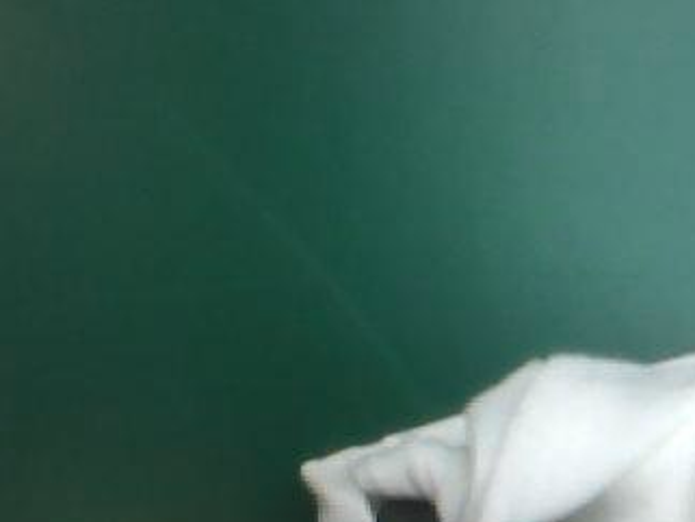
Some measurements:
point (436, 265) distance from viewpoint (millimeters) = 179
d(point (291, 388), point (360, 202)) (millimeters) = 34
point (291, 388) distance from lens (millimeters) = 182
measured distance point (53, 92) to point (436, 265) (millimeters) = 75
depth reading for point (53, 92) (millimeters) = 196
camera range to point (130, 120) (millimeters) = 193
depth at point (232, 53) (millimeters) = 191
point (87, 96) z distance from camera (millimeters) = 195
